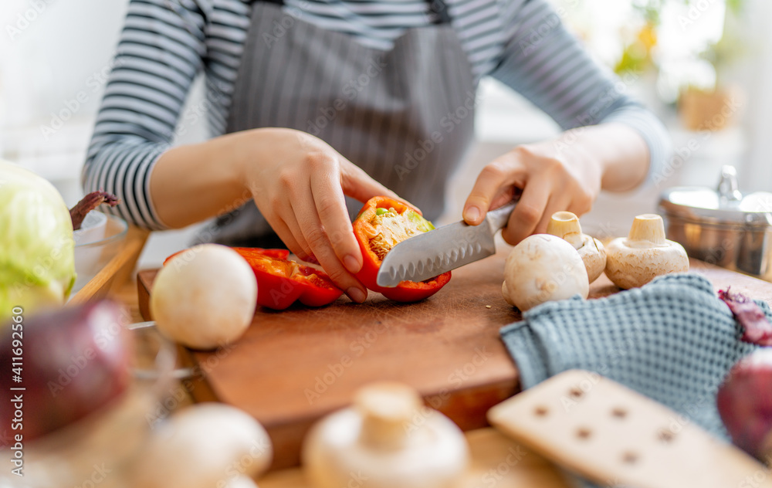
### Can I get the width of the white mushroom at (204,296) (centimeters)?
6 centimeters

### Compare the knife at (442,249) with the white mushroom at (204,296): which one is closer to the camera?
the white mushroom

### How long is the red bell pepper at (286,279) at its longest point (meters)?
0.13 meters

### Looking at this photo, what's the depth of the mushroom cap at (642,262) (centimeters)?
65 centimeters

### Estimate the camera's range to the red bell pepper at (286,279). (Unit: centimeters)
61 centimeters

